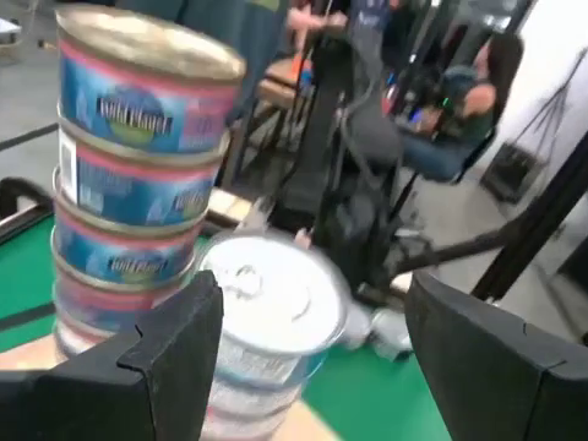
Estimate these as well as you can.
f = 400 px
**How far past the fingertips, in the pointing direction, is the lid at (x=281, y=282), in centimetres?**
9.1 centimetres forward.

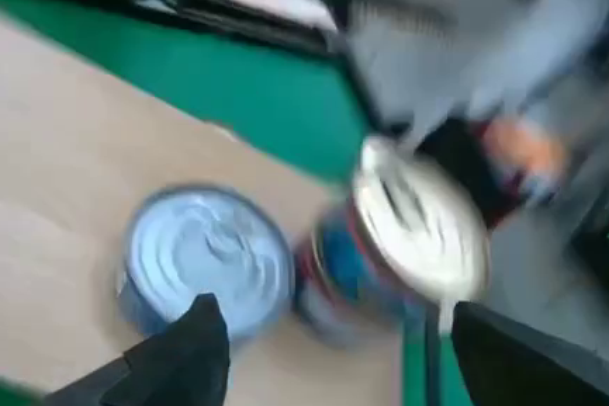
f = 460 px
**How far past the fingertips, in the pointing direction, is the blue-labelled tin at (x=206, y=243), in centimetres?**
11.5 centimetres forward.

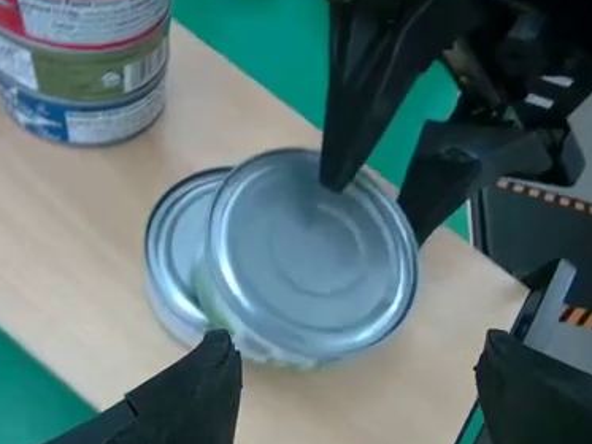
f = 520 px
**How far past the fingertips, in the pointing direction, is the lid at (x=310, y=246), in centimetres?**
9.3 centimetres forward.

